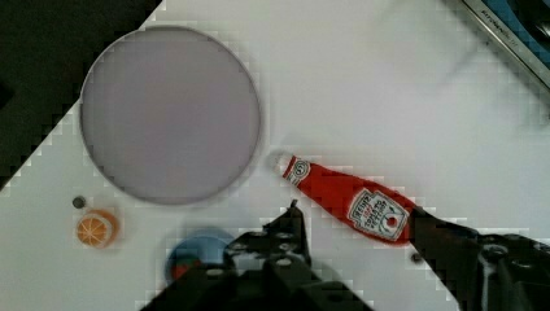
Taking depth into account, the point at (531,275) and the point at (269,259) are 6.9 cm apart.
The estimated depth of the point at (492,241) from the camera is 12.8 cm.
Measured from the camera, the closer of the point at (132,209) and the point at (492,276) is the point at (492,276).
In this image, the depth of the point at (536,279) is roughly 10.2 cm.
From the lens, the point at (269,259) is about 11.1 cm away.
